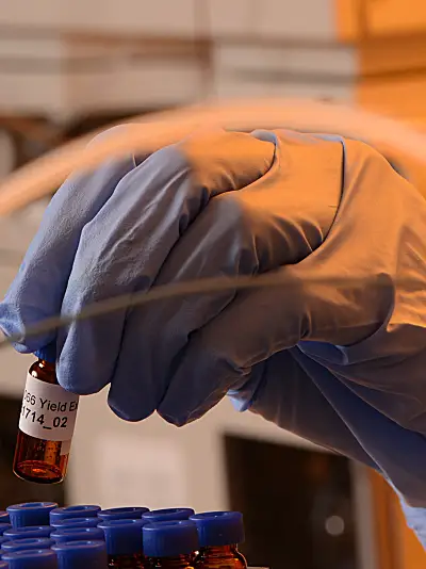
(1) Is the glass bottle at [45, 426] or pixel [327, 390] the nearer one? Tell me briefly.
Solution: The glass bottle at [45, 426], by the look of it.
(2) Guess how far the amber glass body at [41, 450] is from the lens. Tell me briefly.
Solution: Its depth is about 12.1 inches.
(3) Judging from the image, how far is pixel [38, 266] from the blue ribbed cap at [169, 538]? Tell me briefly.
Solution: About 2.7 inches, straight-line.
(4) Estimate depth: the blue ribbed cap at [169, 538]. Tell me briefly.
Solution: It's about 11.6 inches away.
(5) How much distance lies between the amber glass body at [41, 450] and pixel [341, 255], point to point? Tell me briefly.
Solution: Approximately 3.2 inches.
